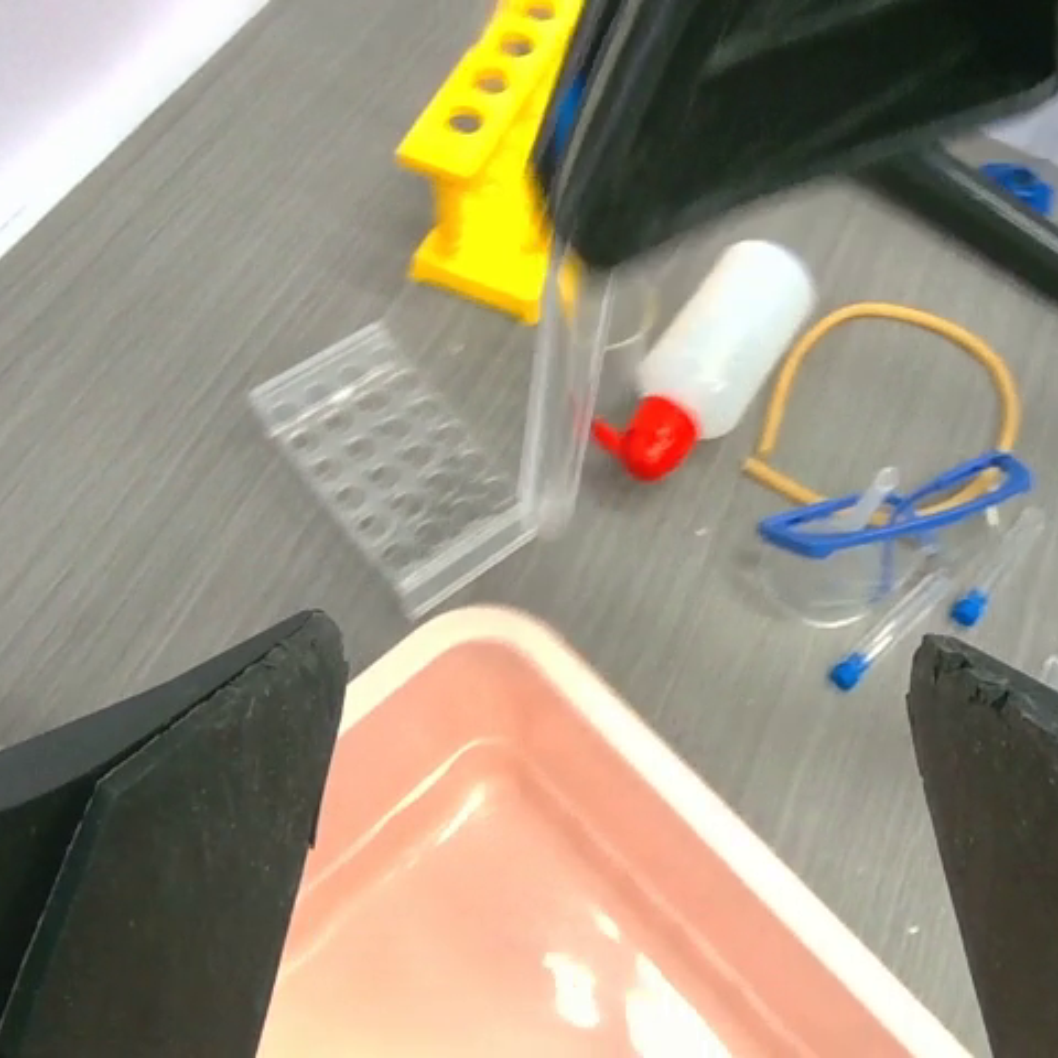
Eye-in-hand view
Can you tell how far the blue cap at (847, 671) is from the camera in inches? No need to be exact.
18
how far the squeeze bottle at (730, 331) from the glossy pink tub at (549, 909)
Answer in inches. No need to be exact.
11
Would the squeeze bottle at (730, 331) go between two walls 4 inches apart? True or false?
True
Determine whether the glossy pink tub at (549, 909) or the squeeze bottle at (730, 331) is closer to the camera.
glossy pink tub
